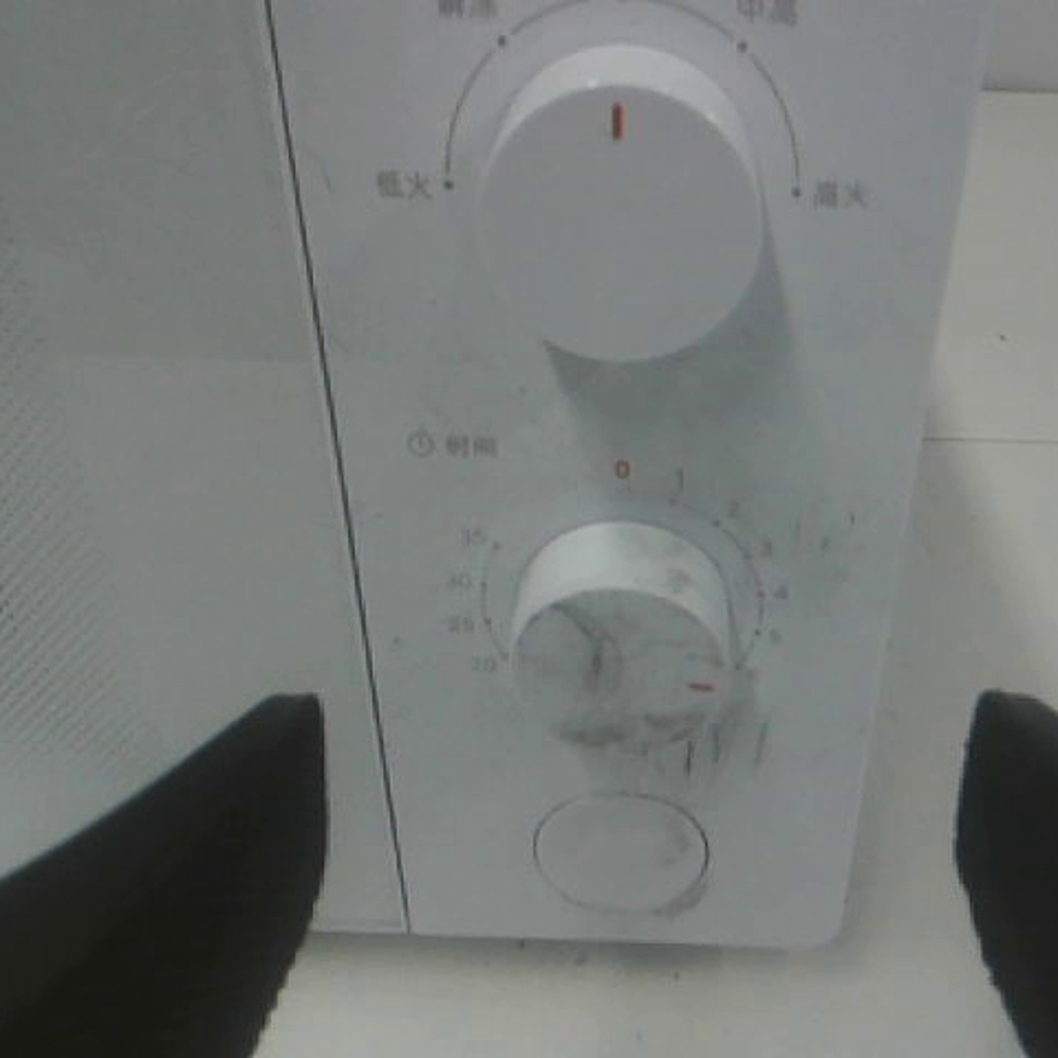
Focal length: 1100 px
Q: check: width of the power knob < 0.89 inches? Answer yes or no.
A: no
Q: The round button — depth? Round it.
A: 9 inches
